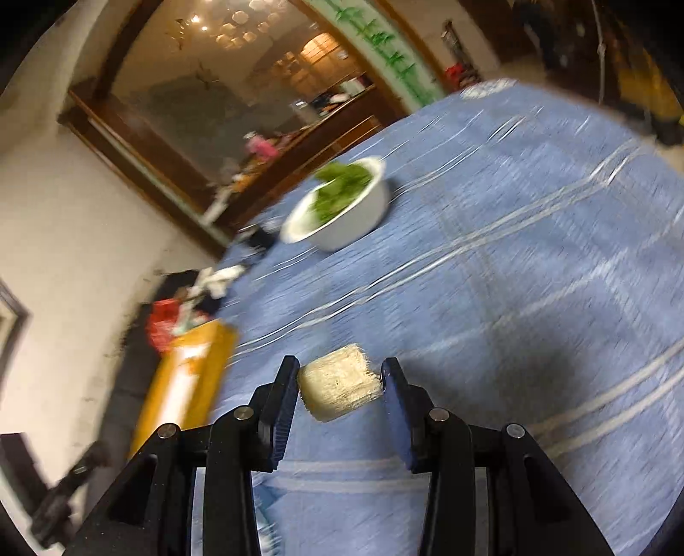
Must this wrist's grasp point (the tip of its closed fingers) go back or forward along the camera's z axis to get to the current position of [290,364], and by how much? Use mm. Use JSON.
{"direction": "back", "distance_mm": 19}

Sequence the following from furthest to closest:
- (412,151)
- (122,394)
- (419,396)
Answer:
(122,394) → (412,151) → (419,396)

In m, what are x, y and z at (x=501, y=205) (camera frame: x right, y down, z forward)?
(0.139, -0.077, 0.183)

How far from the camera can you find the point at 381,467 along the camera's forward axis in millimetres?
131

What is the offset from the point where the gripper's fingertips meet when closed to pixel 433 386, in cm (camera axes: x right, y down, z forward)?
(5.7, 1.9, 1.5)

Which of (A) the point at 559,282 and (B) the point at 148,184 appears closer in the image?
(A) the point at 559,282

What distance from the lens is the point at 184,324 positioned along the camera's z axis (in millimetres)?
503

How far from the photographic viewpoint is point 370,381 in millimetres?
107

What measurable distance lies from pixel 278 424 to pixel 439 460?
0.050 metres

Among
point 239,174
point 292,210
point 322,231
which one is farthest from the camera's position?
point 239,174

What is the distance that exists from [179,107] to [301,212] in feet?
4.800

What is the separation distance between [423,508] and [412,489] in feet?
0.045

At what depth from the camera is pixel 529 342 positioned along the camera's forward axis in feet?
0.383

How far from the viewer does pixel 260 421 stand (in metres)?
0.073

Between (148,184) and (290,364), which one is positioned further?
(148,184)

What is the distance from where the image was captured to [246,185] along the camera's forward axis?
1.187 meters

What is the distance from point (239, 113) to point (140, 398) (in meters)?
1.547

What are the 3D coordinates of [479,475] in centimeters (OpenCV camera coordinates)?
(7.1, 9.1, 9.5)

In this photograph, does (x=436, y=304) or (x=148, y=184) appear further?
(x=148, y=184)

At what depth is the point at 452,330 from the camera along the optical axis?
0.158m

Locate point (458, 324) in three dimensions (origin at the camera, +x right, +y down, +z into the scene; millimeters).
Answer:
(78, 19, 157)

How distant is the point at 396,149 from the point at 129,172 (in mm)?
1785

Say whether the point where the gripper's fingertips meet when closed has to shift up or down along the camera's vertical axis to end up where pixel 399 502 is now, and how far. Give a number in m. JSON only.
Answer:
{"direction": "down", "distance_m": 0.078}

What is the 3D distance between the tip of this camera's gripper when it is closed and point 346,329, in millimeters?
97

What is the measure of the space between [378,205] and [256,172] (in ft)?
3.686

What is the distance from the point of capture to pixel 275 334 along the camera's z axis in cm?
29.3

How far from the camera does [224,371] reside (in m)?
0.324
